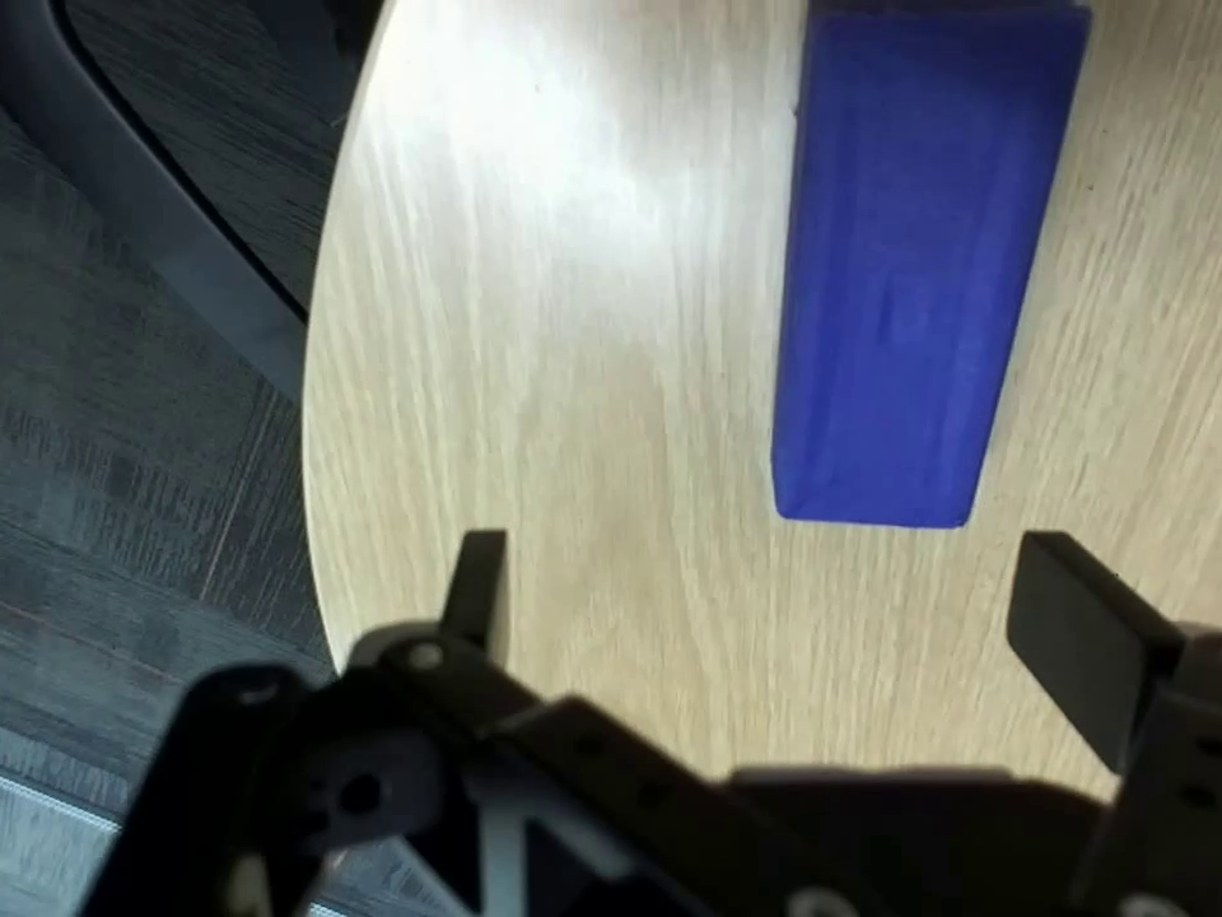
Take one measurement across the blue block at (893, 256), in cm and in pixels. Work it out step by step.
Real size: about 5.3 cm
Endpoints: (789, 246), (1029, 270)
Size in pixels = sqrt((1029 - 789)^2 + (270 - 246)^2) = 241 px
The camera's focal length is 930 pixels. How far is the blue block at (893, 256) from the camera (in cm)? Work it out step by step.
Depth = focal length * real size / size in pixels = 930 * 5.3 / 241 = 20.5 cm
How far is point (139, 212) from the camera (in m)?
0.35
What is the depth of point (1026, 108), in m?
0.19
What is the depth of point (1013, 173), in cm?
19.6
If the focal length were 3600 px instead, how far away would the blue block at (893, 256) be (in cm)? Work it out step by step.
Depth = focal length * real size / size in pixels = 3600 * 5.3 / 241 = 79.2 cm
